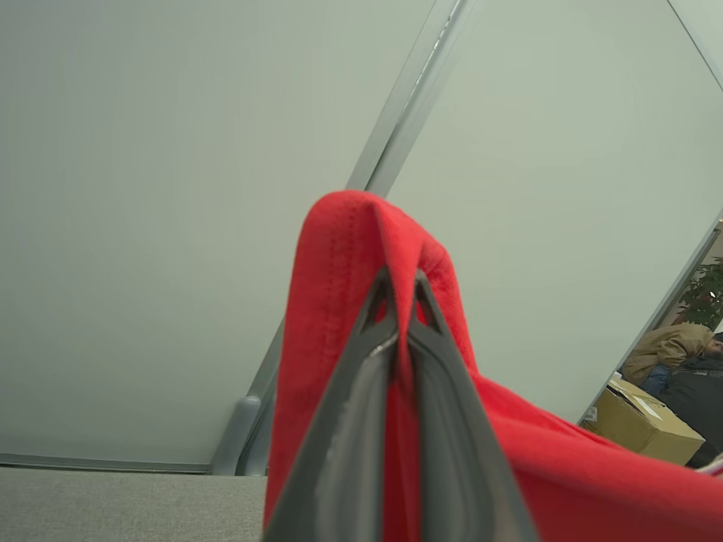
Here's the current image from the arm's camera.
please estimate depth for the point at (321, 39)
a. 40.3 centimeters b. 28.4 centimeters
a
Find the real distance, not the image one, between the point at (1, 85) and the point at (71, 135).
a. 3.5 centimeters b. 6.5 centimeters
b
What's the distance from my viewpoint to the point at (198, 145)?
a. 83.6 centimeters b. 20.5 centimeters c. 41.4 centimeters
c
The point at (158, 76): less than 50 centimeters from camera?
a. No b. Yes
b
